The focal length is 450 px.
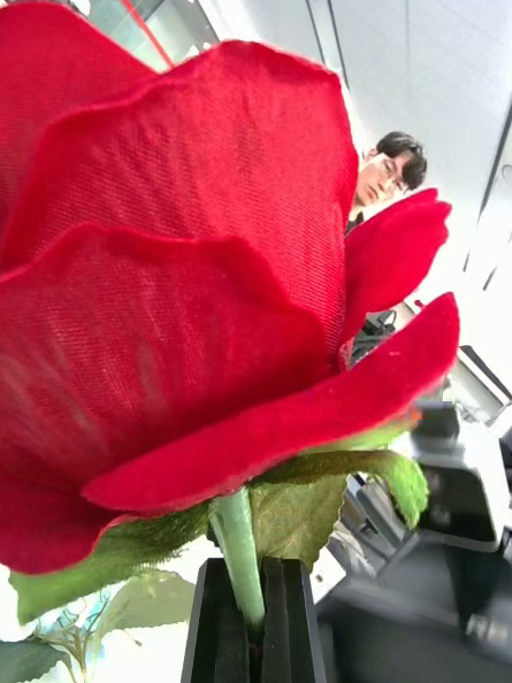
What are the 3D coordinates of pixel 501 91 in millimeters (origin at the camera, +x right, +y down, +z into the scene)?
(1516, -1551, 2776)

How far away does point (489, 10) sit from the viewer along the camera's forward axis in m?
2.44

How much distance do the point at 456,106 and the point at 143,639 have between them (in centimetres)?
372.4

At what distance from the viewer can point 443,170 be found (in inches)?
154.59

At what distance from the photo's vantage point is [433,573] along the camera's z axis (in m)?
0.19

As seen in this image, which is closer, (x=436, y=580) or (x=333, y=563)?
(x=436, y=580)

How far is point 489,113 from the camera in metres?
2.99

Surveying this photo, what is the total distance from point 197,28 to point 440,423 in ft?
22.60

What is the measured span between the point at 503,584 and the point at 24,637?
39.5 centimetres

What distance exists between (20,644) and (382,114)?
14.938 ft

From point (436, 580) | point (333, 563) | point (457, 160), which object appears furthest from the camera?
point (457, 160)

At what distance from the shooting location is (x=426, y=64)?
314.7 centimetres

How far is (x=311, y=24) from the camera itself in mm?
3982

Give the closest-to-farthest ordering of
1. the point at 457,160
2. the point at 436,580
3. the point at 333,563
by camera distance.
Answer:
the point at 436,580, the point at 333,563, the point at 457,160

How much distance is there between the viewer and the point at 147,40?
18.676 feet

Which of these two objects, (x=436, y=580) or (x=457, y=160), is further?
(x=457, y=160)

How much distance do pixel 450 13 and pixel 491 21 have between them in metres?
0.30

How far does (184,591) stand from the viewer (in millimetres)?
408

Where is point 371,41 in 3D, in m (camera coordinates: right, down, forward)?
(0.888, -2.317, 3.471)

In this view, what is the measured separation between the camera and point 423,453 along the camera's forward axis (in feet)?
0.58

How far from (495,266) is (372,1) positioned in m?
2.55

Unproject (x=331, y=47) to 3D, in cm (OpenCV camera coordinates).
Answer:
(66.8, -259.0, 395.9)
